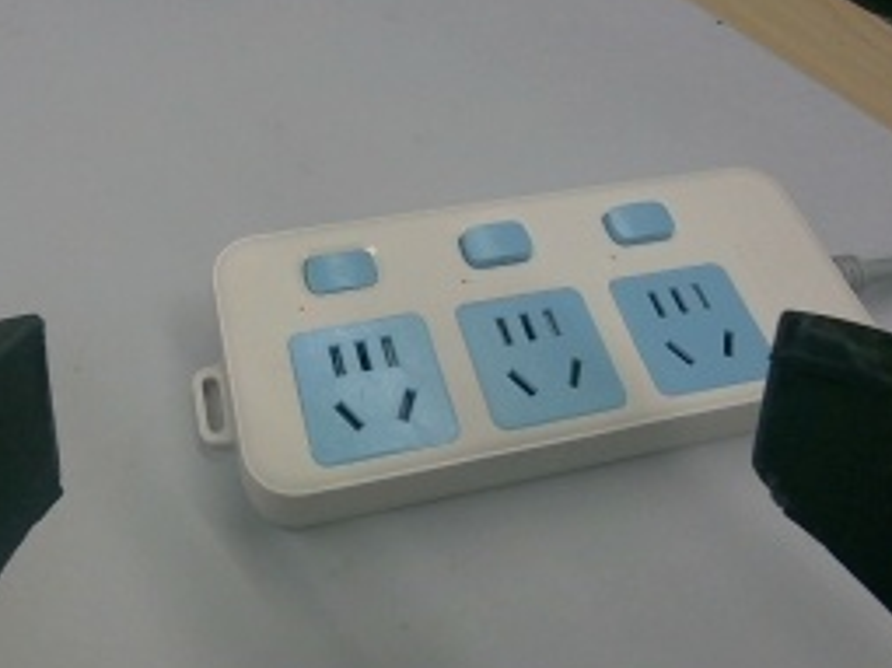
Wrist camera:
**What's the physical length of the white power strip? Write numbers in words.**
Seventeen centimetres

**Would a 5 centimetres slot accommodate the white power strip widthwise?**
No

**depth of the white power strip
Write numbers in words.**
Eighteen centimetres

